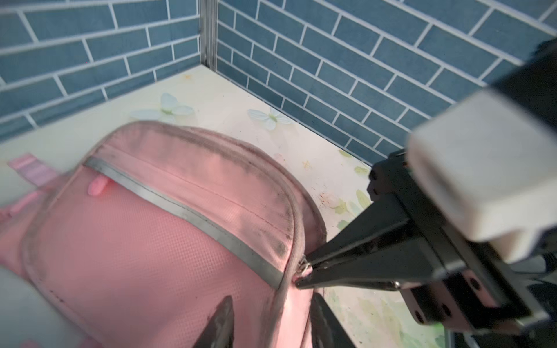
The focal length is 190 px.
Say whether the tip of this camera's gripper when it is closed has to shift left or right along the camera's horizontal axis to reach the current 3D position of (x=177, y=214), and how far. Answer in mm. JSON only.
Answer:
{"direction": "left", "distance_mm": 76}

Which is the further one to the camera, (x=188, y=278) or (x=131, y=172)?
(x=131, y=172)

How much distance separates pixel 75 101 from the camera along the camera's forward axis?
0.360 metres

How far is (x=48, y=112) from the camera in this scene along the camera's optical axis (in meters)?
0.334

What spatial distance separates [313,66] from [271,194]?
0.437 metres

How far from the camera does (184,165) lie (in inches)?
6.58

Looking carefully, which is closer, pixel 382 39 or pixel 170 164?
pixel 170 164

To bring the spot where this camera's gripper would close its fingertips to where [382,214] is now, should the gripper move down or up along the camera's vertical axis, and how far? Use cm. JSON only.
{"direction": "up", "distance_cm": 3.4}

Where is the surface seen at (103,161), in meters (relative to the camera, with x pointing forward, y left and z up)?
(0.177, 0.154, 0.021)

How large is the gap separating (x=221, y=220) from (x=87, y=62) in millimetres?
423

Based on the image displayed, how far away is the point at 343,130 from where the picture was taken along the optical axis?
0.533 meters

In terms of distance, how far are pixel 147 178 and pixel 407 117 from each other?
0.522m

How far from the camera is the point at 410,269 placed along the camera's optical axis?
0.319 feet

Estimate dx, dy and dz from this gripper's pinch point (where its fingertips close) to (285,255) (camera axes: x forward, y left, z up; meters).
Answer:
(0.043, -0.009, 0.004)

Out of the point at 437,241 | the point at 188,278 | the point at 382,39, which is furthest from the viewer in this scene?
the point at 382,39

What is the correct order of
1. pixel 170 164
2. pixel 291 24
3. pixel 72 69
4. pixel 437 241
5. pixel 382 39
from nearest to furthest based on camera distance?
1. pixel 437 241
2. pixel 170 164
3. pixel 72 69
4. pixel 382 39
5. pixel 291 24

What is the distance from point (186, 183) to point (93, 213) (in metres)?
0.098

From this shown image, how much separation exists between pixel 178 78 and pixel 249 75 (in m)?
0.193

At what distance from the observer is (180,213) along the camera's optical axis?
0.509ft

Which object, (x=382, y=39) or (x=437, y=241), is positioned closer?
(x=437, y=241)

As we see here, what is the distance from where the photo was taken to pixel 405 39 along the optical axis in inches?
14.65

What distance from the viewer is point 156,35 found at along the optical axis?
16.85 inches

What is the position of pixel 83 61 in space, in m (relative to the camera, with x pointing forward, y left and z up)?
(0.342, 0.332, 0.205)

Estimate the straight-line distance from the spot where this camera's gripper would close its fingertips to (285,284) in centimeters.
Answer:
3.9

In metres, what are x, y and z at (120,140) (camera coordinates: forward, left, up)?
(0.183, 0.143, 0.040)

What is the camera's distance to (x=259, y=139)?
433mm

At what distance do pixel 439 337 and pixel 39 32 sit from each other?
73.2cm
